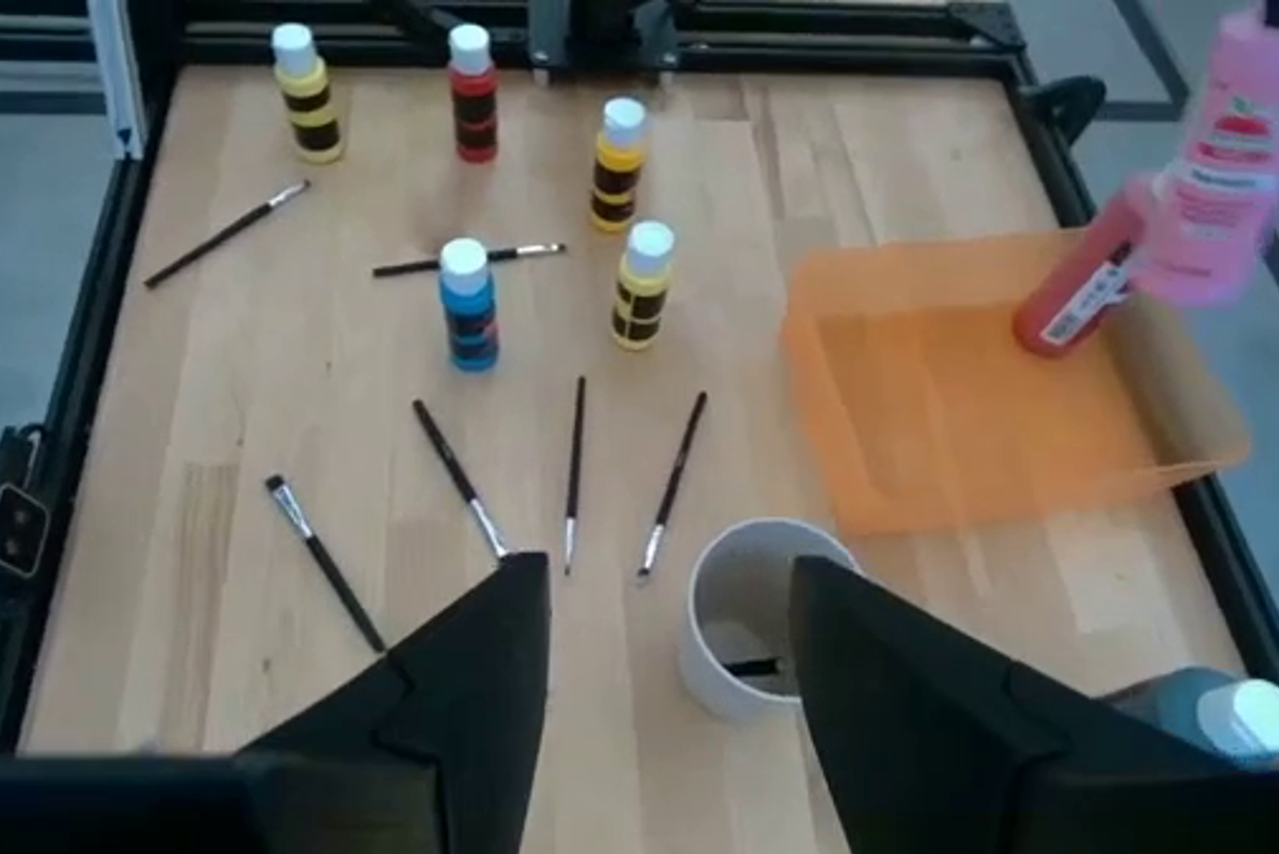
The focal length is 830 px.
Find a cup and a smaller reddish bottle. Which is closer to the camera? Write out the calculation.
Cup: pixel (738, 604), depth ≈ 46.4 cm
Smaller reddish bottle: pixel (1080, 290), depth ≈ 54.4 cm
Comparison: 46.4 < 54.4
Closer: cup
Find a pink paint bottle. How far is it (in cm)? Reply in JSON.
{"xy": [1277, 64], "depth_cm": 35.1}
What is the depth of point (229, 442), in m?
0.53
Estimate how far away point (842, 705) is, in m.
0.09
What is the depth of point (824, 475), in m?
0.54
